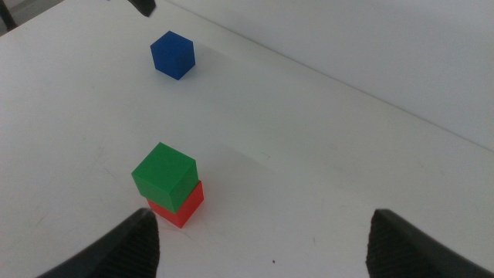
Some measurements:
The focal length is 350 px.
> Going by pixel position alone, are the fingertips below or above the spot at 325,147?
below
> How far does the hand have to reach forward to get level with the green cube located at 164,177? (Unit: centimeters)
24.5 cm
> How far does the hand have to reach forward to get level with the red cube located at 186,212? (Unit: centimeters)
28.3 cm
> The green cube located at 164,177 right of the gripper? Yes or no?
no
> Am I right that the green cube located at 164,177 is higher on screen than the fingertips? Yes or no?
yes
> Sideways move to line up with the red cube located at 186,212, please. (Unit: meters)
0.083 m to the left
